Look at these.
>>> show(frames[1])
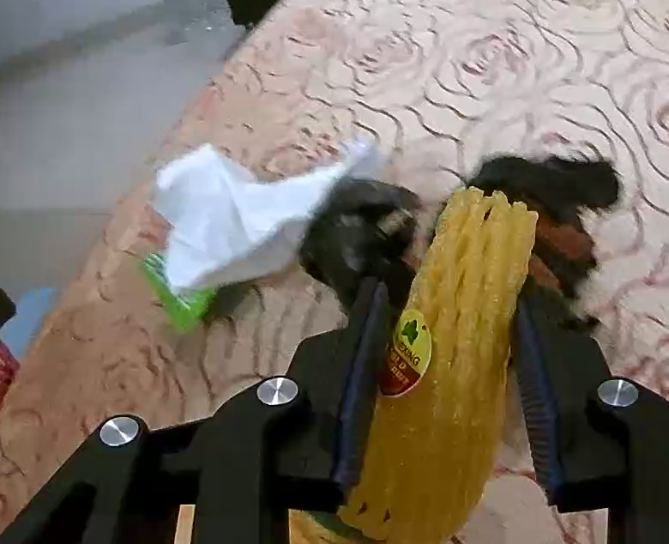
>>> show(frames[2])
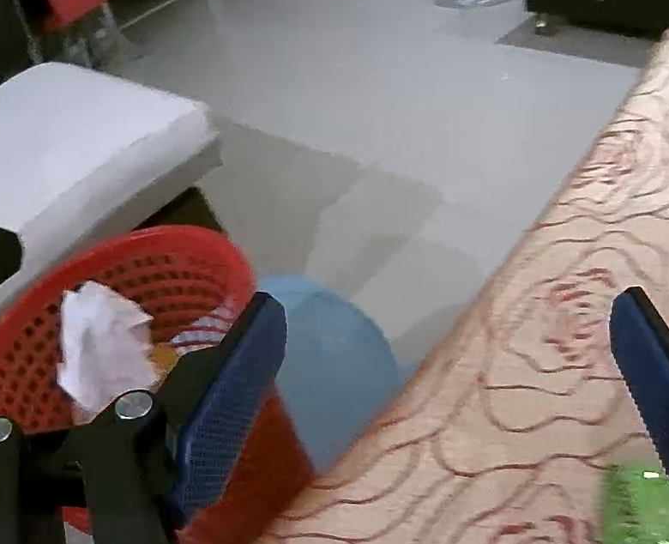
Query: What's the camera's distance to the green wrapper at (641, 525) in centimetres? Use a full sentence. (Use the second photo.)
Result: The camera sees the green wrapper at (641, 525) at a depth of 16.3 cm.
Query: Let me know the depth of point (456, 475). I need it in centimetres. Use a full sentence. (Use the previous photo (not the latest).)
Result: Measured from the camera, point (456, 475) is 10.7 cm away.
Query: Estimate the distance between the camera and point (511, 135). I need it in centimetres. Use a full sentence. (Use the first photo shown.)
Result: Relative to the camera, point (511, 135) sits at a depth of 29.7 cm.
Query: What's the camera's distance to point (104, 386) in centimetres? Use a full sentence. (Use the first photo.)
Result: The picture puts point (104, 386) at a depth of 27.4 cm.
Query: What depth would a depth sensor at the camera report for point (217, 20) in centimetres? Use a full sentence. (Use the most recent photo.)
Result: Looking through the camera, point (217, 20) is about 243.6 cm away.
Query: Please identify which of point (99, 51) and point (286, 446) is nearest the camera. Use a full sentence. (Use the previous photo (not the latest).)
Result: Measured from the camera, the closer of point (99, 51) and point (286, 446) is point (286, 446).
